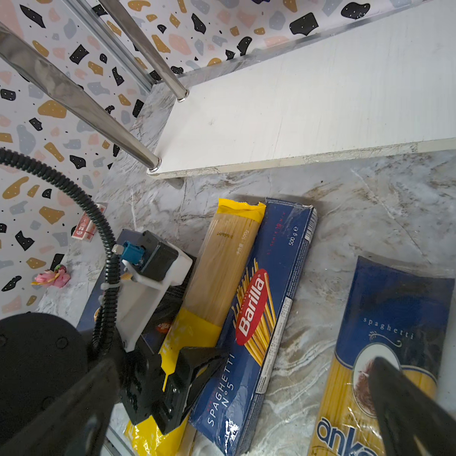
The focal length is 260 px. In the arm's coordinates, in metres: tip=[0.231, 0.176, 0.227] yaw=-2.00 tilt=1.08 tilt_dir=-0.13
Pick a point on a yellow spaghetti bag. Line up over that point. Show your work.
Yellow spaghetti bag: at (397, 307)
Going straight down, the gripper lands at: (344, 384)
Offset right in the image ~ 0.059 m
Offset up in the image ~ 0.058 m
Image right, in the arm's axes = (cos(yaw), sin(yaw)) = (cos(-2.00), sin(-2.00)) = (-0.416, -0.909)
Image up, in the arm's axes = (-sin(yaw), cos(yaw)) = (0.909, -0.416)
Move = offset right * image right + offset up * image up = 0.059 * (-0.416, -0.909) + 0.058 * (0.909, -0.416) = (0.028, -0.078) m
Goal = tip + move = (0.231, 0.176) + (0.028, -0.078) = (0.259, 0.098) m
Distance to move = sqrt(0.028**2 + (-0.078)**2) = 0.083 m
Already lined up (within 0.02 m)? 0.083 >= 0.02, so no
